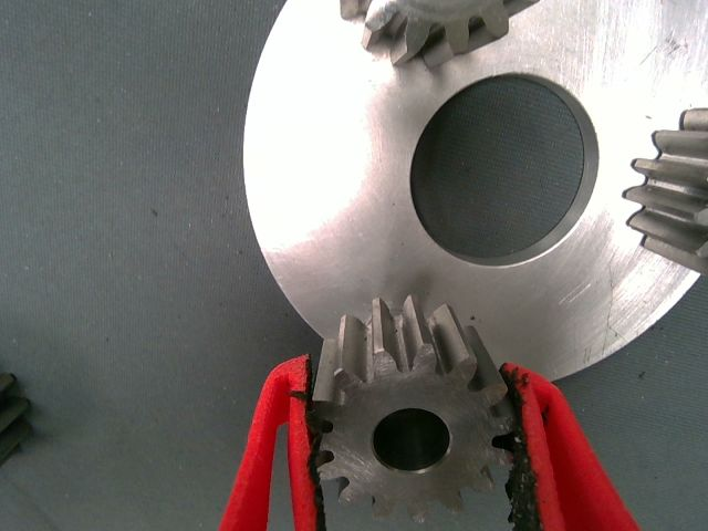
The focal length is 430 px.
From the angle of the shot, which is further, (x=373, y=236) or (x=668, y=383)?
(x=668, y=383)

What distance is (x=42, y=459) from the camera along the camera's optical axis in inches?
6.00

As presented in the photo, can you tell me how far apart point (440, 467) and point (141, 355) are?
103 mm

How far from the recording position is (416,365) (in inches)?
3.06

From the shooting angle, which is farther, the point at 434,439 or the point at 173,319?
the point at 173,319

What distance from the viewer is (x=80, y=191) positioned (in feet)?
0.40

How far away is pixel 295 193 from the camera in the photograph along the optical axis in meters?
0.12

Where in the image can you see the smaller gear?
(409, 437)

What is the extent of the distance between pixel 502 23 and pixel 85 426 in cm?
17.2

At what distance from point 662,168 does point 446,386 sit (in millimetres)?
83

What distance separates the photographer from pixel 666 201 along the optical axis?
4.21 inches

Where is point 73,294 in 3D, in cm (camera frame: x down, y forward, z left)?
(0.7, 13.2, 8.9)

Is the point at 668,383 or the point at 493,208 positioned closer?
the point at 493,208

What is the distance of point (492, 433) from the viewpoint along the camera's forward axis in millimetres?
82

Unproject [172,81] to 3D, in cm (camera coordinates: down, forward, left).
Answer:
(-5.0, 11.3, 5.0)

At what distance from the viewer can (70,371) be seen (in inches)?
5.54

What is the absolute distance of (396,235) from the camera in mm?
121

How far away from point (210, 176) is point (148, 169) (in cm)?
1.7
